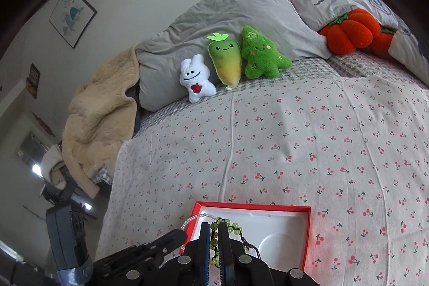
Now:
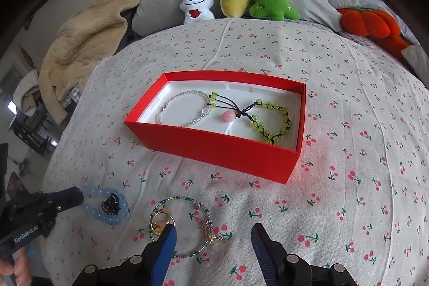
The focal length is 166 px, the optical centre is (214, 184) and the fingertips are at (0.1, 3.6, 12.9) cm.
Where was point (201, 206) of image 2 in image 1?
out of view
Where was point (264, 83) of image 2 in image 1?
[279, 209]
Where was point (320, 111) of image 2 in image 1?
[328, 205]
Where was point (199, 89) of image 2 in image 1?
[229, 216]
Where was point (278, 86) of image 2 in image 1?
[290, 210]
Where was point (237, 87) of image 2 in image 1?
[258, 214]
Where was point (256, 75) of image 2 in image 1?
[271, 205]
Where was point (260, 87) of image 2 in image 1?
[276, 213]
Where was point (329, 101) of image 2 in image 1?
[335, 191]
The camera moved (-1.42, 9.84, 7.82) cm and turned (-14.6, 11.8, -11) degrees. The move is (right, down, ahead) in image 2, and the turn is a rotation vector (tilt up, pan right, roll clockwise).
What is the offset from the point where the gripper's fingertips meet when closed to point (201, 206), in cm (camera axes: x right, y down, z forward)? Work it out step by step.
Same point in image 1: out of view, so can't triangulate
Estimated depth: about 16.0 cm
Right of the camera = (x - centre x) * depth / focal length = (201 - 214) * 16.0 / 166 = -1.3 cm
Down from the camera = (y - centre y) * depth / focal length = (206 - 184) * 16.0 / 166 = 2.1 cm
From the fingertips = (right, down, depth) - fingertips = (-1.3, 2.1, 16.0) - (0.1, 3.6, 12.9) = (-1.4, -1.5, 3.1) cm
Between the fingers? no
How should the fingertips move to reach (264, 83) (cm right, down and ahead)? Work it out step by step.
Same point in image 1: (279, 209)
Lens distortion: too large to triangulate
Estimated depth: about 14.8 cm
Right of the camera: about 5.4 cm
Down from the camera: about -10.8 cm
From the fingertips = (right, down, depth) - fingertips = (5.4, -10.8, 14.8) - (0.1, 3.6, 12.9) = (5.3, -14.4, 1.9) cm
Between the fingers? no
